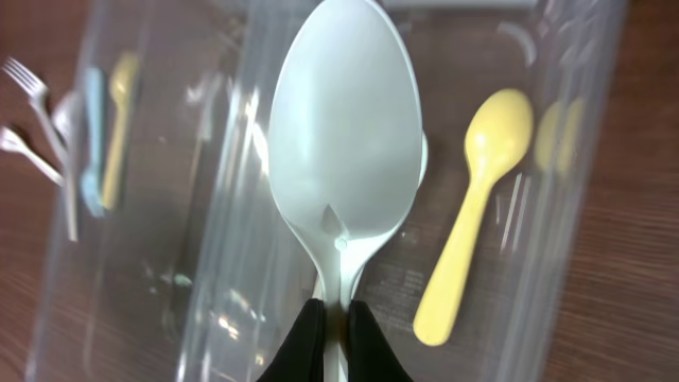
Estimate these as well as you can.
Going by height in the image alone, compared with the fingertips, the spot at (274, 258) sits higher.
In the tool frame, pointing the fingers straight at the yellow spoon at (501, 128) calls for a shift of 9.4 cm right and 2.1 cm up.
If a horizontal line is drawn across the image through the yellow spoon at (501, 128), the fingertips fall below it.
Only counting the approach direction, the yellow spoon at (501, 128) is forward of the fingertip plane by 12.2 cm.
